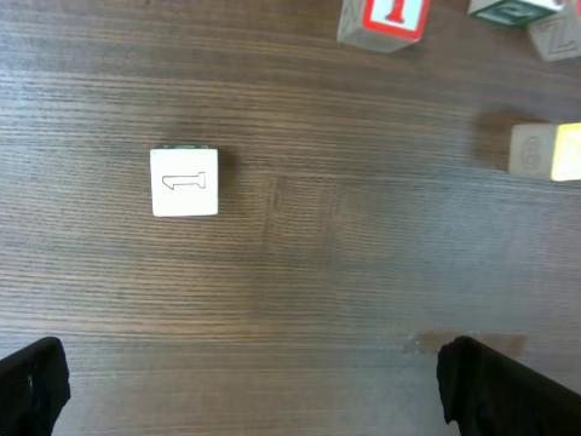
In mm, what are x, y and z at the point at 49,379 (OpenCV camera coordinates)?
(-54, 36, 83)

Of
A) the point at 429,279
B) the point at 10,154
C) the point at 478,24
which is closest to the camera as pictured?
the point at 10,154

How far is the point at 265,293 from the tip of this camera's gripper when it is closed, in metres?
0.133

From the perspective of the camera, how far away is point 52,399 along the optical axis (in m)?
0.085

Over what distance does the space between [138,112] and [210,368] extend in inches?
5.91

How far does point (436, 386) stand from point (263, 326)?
131 mm

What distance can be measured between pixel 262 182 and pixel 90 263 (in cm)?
10.1

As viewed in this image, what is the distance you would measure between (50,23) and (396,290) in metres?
0.233

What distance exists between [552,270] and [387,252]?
0.120 m

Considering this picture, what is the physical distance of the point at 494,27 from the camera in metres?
0.224

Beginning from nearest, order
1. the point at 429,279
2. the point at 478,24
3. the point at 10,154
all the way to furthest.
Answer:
the point at 10,154 < the point at 478,24 < the point at 429,279

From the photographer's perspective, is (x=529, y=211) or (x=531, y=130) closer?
(x=531, y=130)

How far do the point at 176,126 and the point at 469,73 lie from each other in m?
0.164

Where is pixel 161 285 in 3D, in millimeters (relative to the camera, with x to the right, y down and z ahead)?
(-71, 37, 212)

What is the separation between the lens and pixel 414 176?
0.232m

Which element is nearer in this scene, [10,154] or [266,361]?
[10,154]

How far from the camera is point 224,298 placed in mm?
222

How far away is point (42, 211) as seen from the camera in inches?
7.46

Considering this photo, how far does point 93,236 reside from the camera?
198 millimetres

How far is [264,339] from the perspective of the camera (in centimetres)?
23.3

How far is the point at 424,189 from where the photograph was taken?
0.236m

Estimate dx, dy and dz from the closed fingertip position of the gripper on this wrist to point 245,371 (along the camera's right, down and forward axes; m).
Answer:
(-0.019, 0.058, 0.140)

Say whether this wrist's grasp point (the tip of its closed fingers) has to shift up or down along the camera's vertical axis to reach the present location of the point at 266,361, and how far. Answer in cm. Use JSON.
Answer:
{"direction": "down", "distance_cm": 5.3}

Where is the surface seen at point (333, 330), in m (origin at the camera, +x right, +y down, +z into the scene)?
(0.026, 0.069, 0.243)

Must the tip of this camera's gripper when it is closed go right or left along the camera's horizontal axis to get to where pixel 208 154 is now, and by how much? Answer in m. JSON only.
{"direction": "left", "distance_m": 0.028}

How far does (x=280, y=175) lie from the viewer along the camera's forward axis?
0.702 ft
